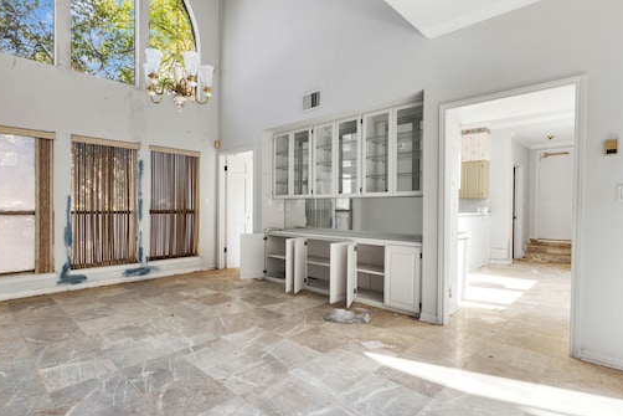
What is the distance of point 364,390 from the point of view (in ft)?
7.36

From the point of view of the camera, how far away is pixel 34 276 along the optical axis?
4178 millimetres

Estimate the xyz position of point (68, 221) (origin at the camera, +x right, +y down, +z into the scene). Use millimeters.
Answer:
(-3431, 193, 4478)

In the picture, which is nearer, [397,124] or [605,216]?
[605,216]

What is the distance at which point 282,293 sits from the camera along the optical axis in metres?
4.63

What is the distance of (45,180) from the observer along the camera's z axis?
4290 mm

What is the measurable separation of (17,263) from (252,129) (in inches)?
152

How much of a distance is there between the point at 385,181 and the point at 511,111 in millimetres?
1498

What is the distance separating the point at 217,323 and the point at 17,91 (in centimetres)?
397

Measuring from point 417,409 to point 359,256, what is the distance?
112 inches

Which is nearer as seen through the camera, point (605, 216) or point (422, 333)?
point (605, 216)

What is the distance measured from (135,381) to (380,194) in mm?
3267

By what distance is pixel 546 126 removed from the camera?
6.84 meters

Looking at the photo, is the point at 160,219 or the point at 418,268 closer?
the point at 418,268

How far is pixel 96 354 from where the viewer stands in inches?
102

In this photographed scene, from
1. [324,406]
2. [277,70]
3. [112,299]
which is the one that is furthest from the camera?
[277,70]

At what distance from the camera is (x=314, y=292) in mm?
4772

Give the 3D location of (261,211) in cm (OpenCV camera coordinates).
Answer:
(-85, 7, 554)

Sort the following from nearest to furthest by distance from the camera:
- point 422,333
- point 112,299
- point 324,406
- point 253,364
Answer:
point 324,406 < point 253,364 < point 422,333 < point 112,299

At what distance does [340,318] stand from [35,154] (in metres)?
4.48

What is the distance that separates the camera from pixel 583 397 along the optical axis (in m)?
2.29

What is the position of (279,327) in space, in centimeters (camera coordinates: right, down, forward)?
(-33, 120, 335)

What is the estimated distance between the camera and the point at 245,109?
228 inches
